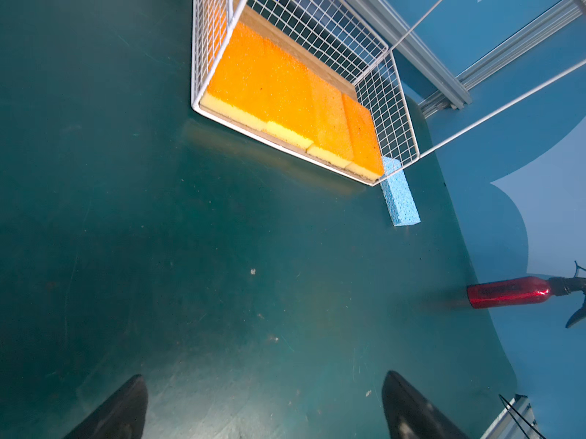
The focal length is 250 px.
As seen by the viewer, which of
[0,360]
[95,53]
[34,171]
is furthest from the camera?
[95,53]

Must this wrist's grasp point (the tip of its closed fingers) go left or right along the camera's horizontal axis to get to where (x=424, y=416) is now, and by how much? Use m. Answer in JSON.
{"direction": "right", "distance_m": 0.049}

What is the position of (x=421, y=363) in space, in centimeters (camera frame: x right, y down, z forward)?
(17.8, 19.0, 35.5)

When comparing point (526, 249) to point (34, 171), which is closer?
point (34, 171)

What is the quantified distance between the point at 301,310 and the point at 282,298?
2.6 cm

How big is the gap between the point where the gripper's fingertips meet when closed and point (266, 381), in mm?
129

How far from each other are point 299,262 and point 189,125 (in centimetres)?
16.8

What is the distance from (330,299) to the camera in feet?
0.91

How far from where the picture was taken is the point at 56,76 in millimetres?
169

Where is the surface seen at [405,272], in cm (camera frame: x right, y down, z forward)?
(17.3, 8.0, 40.6)

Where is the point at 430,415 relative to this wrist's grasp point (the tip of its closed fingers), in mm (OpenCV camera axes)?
(50, -6, -18)

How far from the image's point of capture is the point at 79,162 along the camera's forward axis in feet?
0.52

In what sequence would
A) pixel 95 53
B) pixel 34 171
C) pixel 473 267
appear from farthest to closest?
pixel 473 267, pixel 95 53, pixel 34 171

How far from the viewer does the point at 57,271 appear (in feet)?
0.43

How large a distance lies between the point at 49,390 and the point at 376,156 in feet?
1.34

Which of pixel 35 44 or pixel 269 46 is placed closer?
pixel 35 44

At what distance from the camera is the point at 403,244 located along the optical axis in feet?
1.41

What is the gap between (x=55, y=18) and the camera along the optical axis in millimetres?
183

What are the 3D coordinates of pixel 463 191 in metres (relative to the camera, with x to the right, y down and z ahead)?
(0.420, -0.060, 0.682)

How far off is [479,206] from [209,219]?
0.69 meters

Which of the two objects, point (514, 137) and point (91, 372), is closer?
point (91, 372)

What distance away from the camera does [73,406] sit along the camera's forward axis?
117mm

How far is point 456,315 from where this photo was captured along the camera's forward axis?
18.92 inches

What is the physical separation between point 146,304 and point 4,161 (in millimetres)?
118

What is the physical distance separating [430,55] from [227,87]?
51.0cm

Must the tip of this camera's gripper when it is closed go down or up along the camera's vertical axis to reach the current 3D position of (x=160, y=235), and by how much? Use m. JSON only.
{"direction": "up", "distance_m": 0.047}

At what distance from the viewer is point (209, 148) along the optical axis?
237 millimetres
